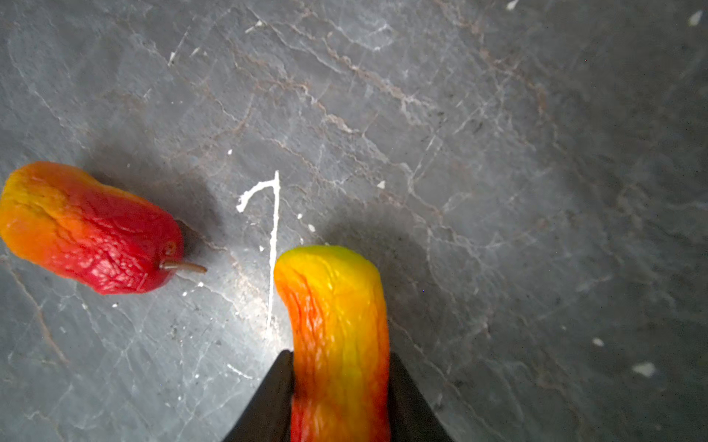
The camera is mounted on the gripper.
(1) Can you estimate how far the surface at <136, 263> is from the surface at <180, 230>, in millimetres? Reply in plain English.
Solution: 27mm
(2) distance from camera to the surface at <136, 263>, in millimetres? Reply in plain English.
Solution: It's roughly 94mm from the lens.
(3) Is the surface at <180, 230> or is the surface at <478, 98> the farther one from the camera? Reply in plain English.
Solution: The surface at <180, 230> is more distant.
